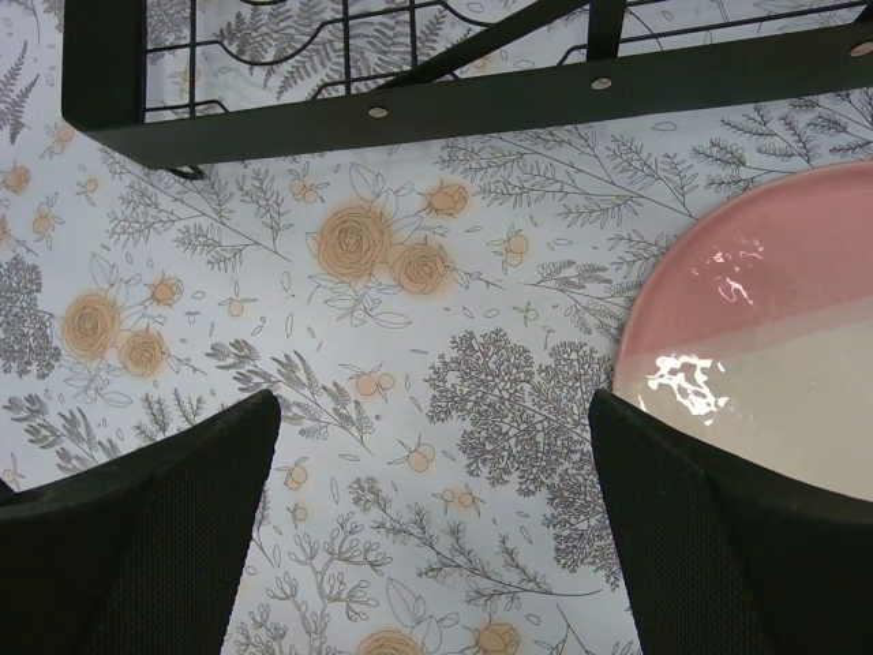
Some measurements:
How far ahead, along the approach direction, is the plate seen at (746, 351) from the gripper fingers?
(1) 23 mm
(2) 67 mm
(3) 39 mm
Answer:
(2)
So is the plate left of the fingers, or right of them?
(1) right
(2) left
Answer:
(1)
